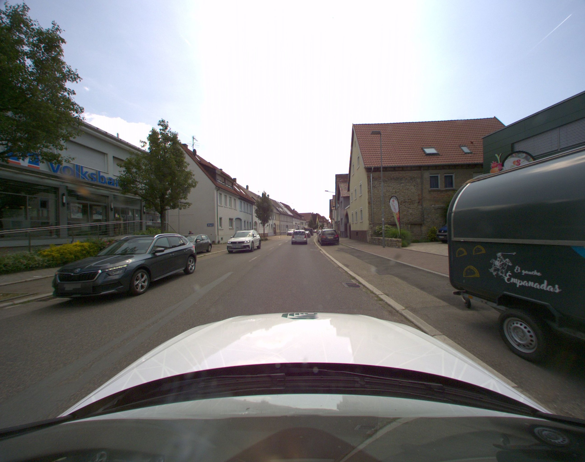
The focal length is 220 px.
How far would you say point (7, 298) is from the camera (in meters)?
5.67

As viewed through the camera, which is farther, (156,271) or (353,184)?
(353,184)

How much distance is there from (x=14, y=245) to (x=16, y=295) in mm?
7362

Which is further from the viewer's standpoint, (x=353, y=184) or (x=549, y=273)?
(x=353, y=184)

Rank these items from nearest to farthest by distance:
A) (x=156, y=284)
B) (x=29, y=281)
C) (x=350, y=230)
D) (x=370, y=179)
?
1. (x=156, y=284)
2. (x=29, y=281)
3. (x=370, y=179)
4. (x=350, y=230)

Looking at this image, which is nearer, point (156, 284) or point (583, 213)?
point (583, 213)

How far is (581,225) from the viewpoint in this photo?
1.94 metres

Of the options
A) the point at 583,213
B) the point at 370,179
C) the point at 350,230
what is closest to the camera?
the point at 583,213

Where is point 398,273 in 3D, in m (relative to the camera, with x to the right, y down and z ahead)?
(3.32, 1.40, 7.10)

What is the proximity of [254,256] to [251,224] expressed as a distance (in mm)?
28253

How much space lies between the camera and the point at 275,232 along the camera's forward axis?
211 feet

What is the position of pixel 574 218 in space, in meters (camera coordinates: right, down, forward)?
(2.53, -0.10, 2.00)

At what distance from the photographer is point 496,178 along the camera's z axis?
302 centimetres

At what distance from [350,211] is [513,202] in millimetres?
26774

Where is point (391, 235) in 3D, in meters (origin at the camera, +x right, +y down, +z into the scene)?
(6.87, 0.41, 15.84)

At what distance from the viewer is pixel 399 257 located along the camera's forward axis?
10.1m

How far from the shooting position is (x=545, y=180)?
2.26 m

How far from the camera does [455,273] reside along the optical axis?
11.5ft

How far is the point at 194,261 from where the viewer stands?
336 inches

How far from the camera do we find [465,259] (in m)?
3.31

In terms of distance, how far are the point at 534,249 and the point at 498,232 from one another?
411mm

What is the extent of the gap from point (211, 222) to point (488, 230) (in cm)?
2565

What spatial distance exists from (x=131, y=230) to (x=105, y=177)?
192 inches
